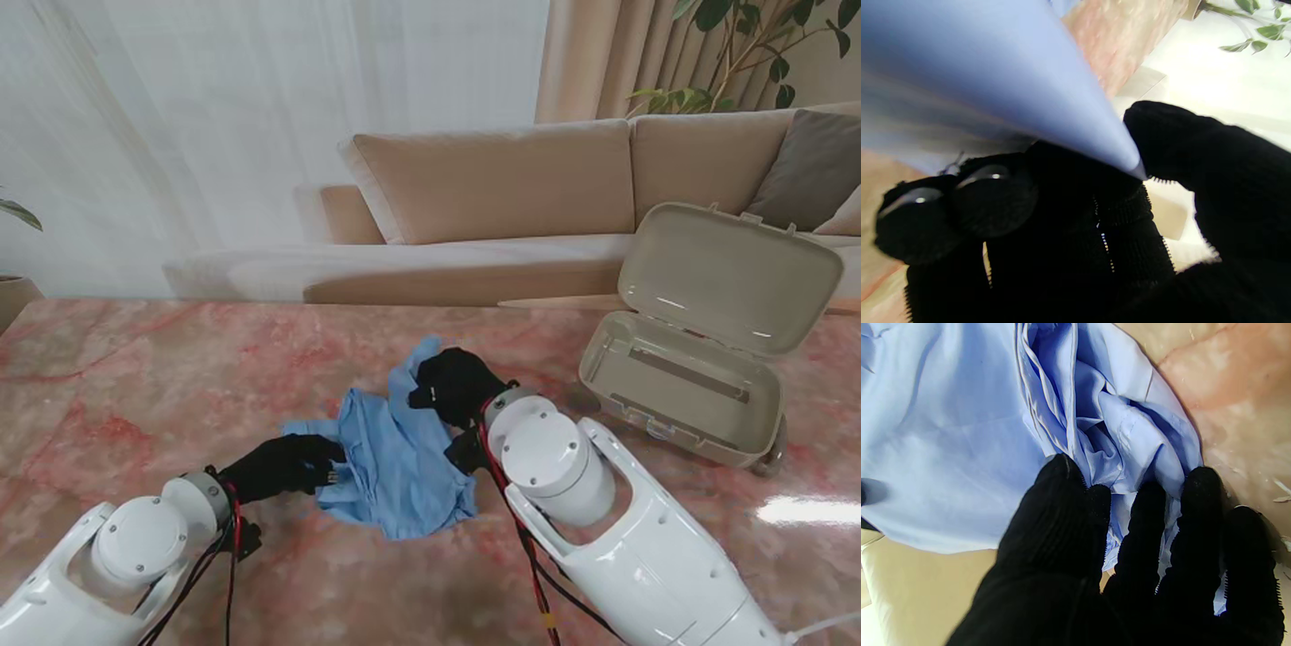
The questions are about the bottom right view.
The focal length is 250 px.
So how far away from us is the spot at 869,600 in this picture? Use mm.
It's about 459 mm away.
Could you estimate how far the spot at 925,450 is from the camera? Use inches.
Roughly 6.8 in from the viewpoint.
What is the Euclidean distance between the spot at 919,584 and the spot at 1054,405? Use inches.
Close to 19.0 in.
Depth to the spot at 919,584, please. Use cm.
Its depth is about 47.4 cm.
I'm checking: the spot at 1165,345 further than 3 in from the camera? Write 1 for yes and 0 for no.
1
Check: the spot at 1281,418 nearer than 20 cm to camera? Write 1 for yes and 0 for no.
1
